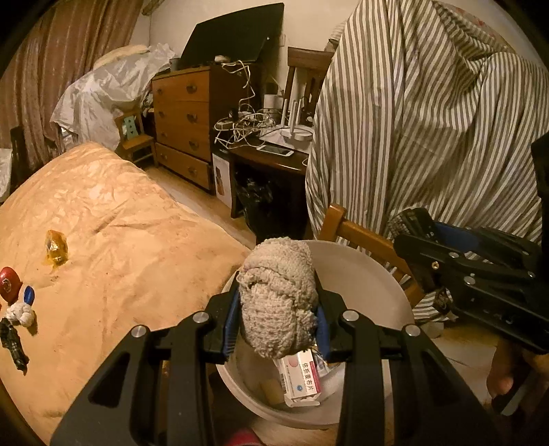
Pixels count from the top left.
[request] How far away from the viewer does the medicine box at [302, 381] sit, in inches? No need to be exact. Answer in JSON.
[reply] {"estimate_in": 12}
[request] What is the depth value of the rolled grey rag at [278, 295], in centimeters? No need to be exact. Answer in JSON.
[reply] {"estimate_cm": 9}
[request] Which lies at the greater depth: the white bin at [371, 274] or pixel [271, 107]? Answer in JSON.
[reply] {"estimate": "pixel [271, 107]"}
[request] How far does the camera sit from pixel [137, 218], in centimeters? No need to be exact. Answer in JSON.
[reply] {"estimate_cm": 36}
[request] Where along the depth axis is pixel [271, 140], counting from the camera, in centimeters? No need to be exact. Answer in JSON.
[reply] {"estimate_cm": 99}
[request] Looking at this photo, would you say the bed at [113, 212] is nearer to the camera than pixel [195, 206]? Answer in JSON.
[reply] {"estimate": true}
